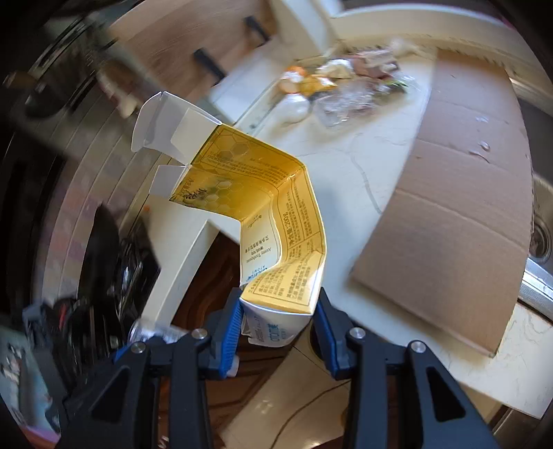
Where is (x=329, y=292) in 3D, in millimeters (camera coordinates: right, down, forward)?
(53, 55, 205)

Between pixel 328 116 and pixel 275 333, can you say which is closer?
pixel 275 333

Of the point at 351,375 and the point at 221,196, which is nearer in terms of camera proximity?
the point at 351,375

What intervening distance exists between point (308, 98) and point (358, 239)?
273 mm

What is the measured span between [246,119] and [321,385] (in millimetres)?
1057

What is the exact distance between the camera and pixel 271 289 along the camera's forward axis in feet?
0.36

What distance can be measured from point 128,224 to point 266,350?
30.07 inches

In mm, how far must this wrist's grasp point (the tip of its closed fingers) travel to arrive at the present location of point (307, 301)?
30

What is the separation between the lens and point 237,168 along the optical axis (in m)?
0.14

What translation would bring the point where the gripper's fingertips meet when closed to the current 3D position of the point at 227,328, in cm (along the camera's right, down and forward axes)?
(-2.2, 0.2, -4.7)

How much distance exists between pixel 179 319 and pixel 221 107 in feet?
1.55

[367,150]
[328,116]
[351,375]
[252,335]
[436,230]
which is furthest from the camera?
[328,116]

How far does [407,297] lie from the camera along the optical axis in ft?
0.49

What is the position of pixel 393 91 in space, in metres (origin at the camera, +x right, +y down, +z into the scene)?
(0.187, -0.236, 0.242)

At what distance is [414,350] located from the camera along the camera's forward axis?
6.0 centimetres

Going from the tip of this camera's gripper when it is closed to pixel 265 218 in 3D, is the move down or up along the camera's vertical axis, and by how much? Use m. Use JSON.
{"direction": "up", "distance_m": 0.052}

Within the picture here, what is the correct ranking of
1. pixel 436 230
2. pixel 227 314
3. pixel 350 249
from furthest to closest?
1. pixel 350 249
2. pixel 436 230
3. pixel 227 314

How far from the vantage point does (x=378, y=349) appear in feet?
0.21

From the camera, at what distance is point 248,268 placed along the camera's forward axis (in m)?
0.17

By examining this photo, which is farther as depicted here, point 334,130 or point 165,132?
point 334,130

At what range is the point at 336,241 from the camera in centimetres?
22.1

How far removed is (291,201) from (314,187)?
0.398 feet

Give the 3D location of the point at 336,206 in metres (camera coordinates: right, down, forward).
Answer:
(0.068, -0.035, 0.238)

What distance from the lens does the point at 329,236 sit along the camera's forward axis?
229 mm

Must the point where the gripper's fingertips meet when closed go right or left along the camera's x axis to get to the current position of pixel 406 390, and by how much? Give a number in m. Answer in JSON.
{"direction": "right", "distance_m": 0.046}

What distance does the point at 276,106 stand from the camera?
42.0 cm

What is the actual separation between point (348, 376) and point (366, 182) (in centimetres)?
21.2
